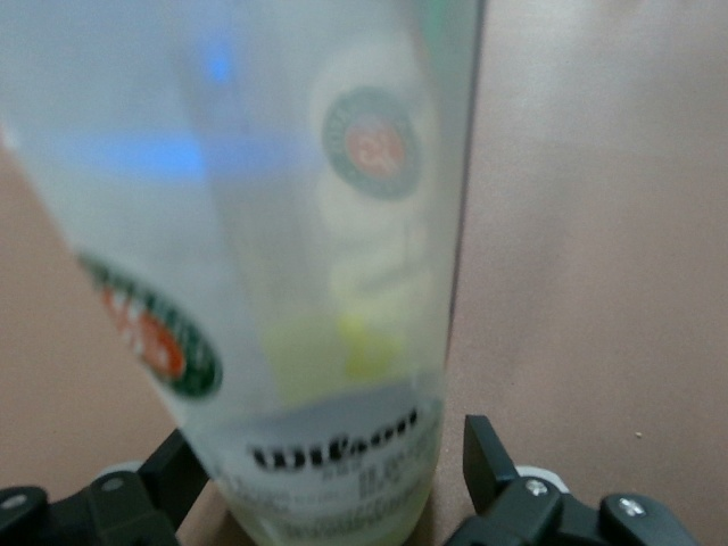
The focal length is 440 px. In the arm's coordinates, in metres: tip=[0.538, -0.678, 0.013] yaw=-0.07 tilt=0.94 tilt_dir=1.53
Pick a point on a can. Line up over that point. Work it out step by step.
Can: at (319, 284)
Spot straight below the gripper: (339, 444)
Error right in the image ≈ 0.005 m (as if seen from straight overhead; perspective puts the point's pixel left of the landing spot)
Error up in the image ≈ -0.019 m (as if seen from straight overhead; perspective puts the point's pixel above the landing spot)
Image right, in the arm's axes = (cos(yaw), sin(yaw)) = (cos(-0.07), sin(-0.07)) = (0.998, -0.070)
Image up, in the arm's axes = (-sin(yaw), cos(yaw)) = (0.070, 0.998)
Move = error right × image right + error up × image up = 0.005 × (0.998, -0.070) + (-0.019) × (0.070, 0.998) = (0.004, -0.019) m
Goal = tip + move = (0.538, -0.678) + (0.004, -0.019) = (0.542, -0.697) m
Distance to move = √(0.004² + (-0.019)²) = 0.019 m
Lined up before the move (within 0.02 m)? 0.019 < 0.02, so yes
